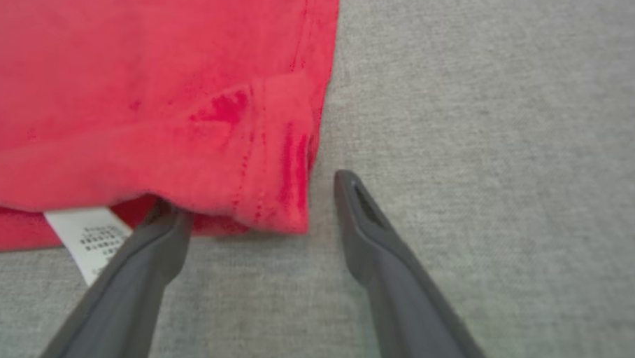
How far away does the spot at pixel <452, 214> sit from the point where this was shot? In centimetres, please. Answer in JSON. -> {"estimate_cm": 10.7}
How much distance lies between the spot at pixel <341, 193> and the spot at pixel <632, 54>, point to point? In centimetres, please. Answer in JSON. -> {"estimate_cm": 12.4}
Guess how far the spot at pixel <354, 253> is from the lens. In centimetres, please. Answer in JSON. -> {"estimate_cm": 8.4}
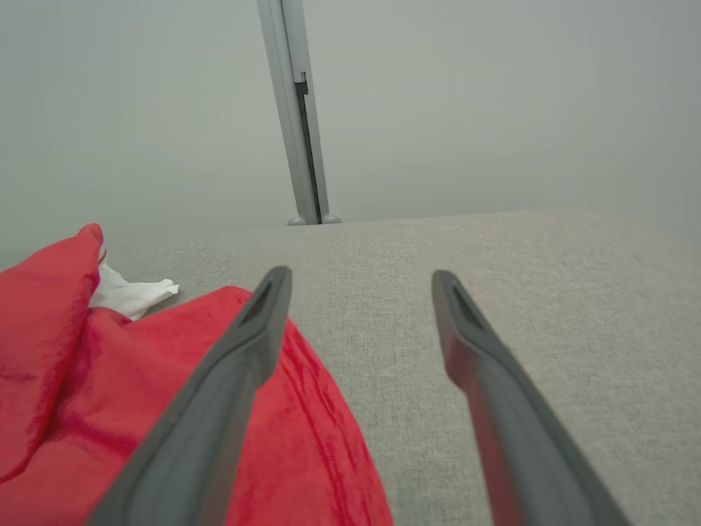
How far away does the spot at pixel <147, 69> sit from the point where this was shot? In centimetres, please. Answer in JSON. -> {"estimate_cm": 59.1}
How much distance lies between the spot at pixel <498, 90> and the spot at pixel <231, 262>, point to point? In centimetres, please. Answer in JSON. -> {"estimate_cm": 50.3}
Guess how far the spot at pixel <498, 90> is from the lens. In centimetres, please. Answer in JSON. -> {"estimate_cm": 56.6}
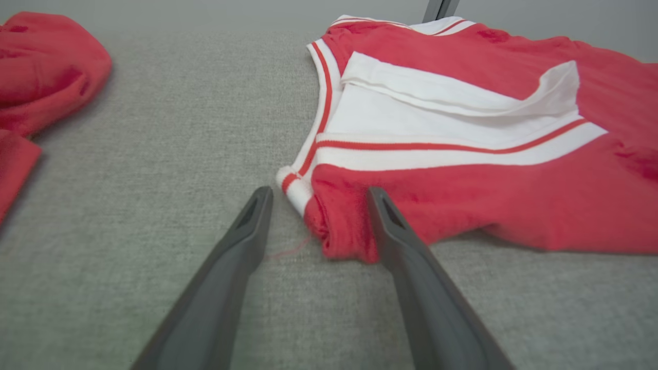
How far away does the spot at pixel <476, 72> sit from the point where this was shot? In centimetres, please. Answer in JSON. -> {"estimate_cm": 17.1}
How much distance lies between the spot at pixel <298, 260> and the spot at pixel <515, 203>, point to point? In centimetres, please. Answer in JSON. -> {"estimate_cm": 9.4}
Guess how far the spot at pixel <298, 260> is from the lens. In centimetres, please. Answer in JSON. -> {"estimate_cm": 9.3}
